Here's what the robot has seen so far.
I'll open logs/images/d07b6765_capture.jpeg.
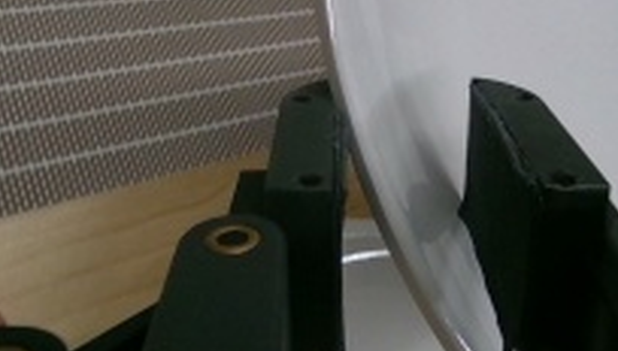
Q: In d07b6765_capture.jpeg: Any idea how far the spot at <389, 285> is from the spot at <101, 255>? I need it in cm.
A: 9.3 cm
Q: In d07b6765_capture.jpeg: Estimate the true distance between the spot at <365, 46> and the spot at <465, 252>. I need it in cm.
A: 3.6 cm
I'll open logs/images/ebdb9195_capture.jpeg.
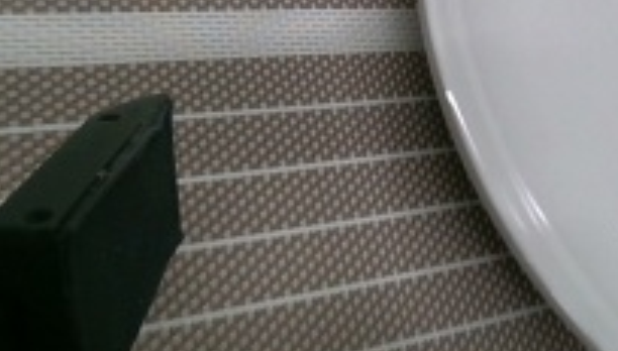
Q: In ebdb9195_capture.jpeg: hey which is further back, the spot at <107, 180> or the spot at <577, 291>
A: the spot at <577, 291>
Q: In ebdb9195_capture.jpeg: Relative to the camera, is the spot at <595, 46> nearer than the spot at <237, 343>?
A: no
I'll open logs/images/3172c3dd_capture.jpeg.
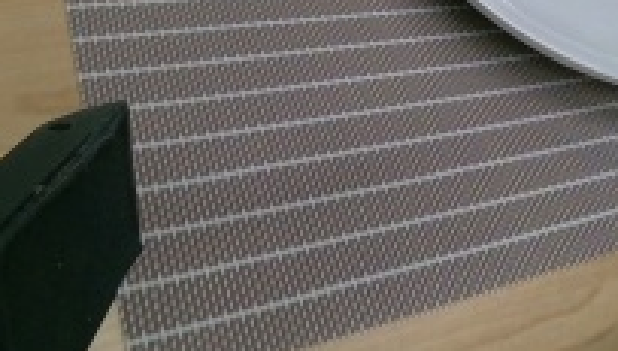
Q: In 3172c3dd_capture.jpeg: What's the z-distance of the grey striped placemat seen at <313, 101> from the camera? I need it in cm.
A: 20.6 cm
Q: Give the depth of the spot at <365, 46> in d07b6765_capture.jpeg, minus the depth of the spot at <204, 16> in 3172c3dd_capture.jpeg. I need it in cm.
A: -10.7 cm
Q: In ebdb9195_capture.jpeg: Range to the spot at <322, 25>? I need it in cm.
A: 14.7 cm
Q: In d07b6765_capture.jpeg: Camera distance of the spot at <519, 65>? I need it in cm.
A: 14.6 cm
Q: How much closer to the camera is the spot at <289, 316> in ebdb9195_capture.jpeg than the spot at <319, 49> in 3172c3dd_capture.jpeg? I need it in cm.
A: 8.6 cm
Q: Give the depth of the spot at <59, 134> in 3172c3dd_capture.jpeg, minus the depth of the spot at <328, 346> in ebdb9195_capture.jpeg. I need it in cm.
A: -4.5 cm
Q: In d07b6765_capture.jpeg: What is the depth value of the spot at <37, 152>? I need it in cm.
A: 19.6 cm
